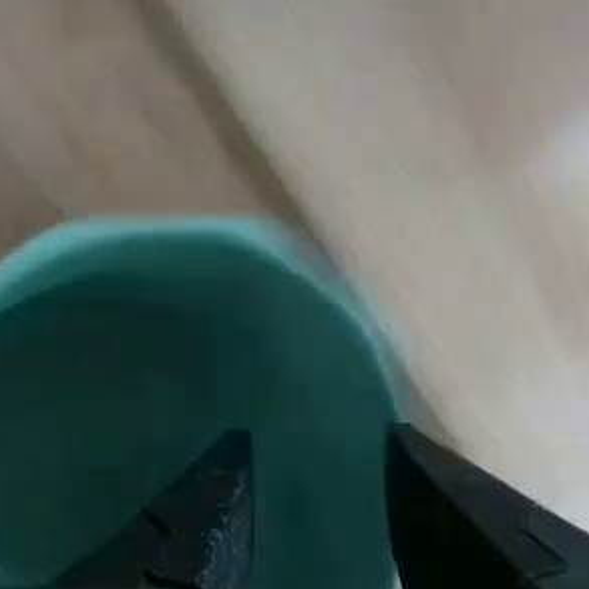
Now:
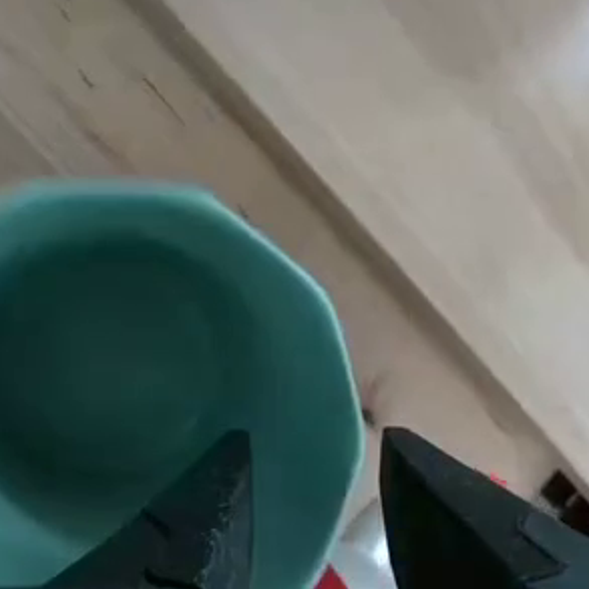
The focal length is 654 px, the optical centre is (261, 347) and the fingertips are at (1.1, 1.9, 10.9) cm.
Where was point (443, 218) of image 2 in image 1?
[442, 301]
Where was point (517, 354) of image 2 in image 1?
[497, 451]
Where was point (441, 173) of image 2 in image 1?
[446, 254]
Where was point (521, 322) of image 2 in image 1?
[506, 420]
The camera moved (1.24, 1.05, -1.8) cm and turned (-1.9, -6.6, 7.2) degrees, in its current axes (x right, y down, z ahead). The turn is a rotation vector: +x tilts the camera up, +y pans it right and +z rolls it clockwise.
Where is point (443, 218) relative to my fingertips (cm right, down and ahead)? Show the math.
Match in image 1: (442, 301)
Lens distortion: small
Without the rotation = (442, 301) rotated by (1.9, 6.6, -7.2) degrees = (518, 249)
Shift in x = 518 − 443 = 75 px
Pixels from centre = 518 − 261 = 257 px
Depth = (focal length × move right − pixels from centre × move ahead) ÷ shift = (654 × 1.24 − 257 × (-1.8)) ÷ 75 = (810.96 − (-462.6)) ÷ 75 = 1273.56 ÷ 75 = 17.0 cm
Right of the camera = (x − centre x) × depth ÷ focal length = (443 − 261) × 17.0 ÷ 654 = 4.7 cm
Down from the camera = (y − centre y) × depth ÷ focal length = (218 − 347) × 17.0 ÷ 654 = -3.4 cm
From the fingertips = (right, down, depth) − fingertips = (4.7, -3.4, 17.0) − (1.1, 1.9, 10.9) = (3.6, -5.3, 6.1) cm
Between the fingers? no
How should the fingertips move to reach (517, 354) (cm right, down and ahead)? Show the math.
Match in image 1: (497, 451)
Lens distortion: small
Without the rotation = (497, 451) rotated by (1.9, 6.6, -7.2) degrees = (595, 397)
Shift in x = 595 − 517 = 78 px
Pixels from centre = 595 − 261 = 334 px
Depth = (focal length × move right − pixels from centre × move ahead) ÷ shift = (654 × 1.24 − 334 × (-1.8)) ÷ 78 = (810.96 − (-601.2)) ÷ 78 = 1412.16 ÷ 78 = 18.1 cm
Right of the camera = (x − centre x) × depth ÷ focal length = (517 − 261) × 18.1 ÷ 654 = 7.1 cm
Down from the camera = (y − centre y) × depth ÷ focal length = (354 − 347) × 18.1 ÷ 654 = 0.2 cm
From the fingertips = (right, down, depth) − fingertips = (7.1, 0.2, 18.1) − (1.1, 1.9, 10.9) = (6.0, -1.7, 7.2) cm
Between the fingers? no
